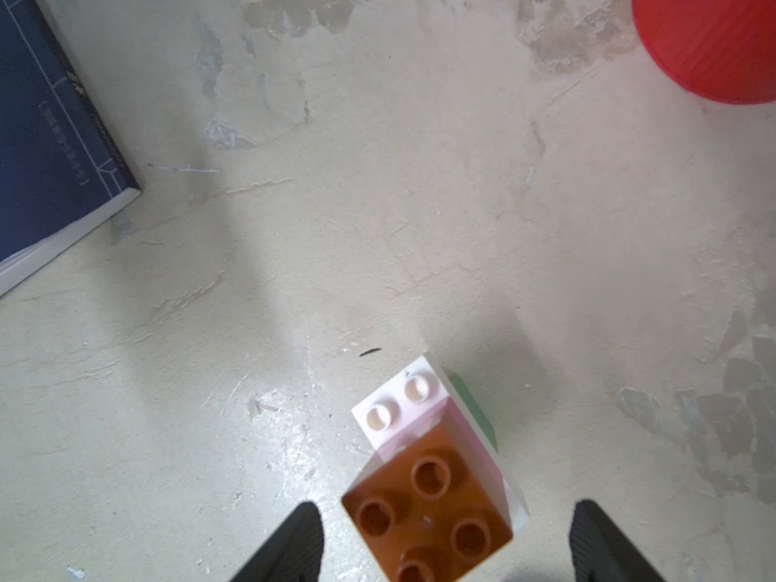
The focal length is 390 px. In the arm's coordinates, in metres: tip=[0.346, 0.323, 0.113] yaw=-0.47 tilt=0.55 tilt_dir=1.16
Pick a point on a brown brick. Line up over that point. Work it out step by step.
Brown brick: at (428, 528)
Going straight down, the gripper lands at: (448, 530)
Gap right in the image ≈ -0.005 m
Gap up in the image ≈ 0.000 m
Image right, in the arm's axes = (cos(yaw), sin(yaw)) = (cos(-0.47), sin(-0.47)) = (0.892, -0.453)
Image up, in the arm's axes = (-sin(yaw), cos(yaw)) = (0.453, 0.892)
Move = gap right · image right + gap up · image up = -0.005 · (0.892, -0.453) + 0.000 · (0.453, 0.892) = (-0.004, 0.002) m
Goal = tip + move = (0.346, 0.323) + (-0.004, 0.002) = (0.342, 0.325) m
Distance to move = √((-0.004)² + 0.002²) = 0.004 m
Lined up to begin with (within 0.02 m)? 0.004 < 0.02, so yes
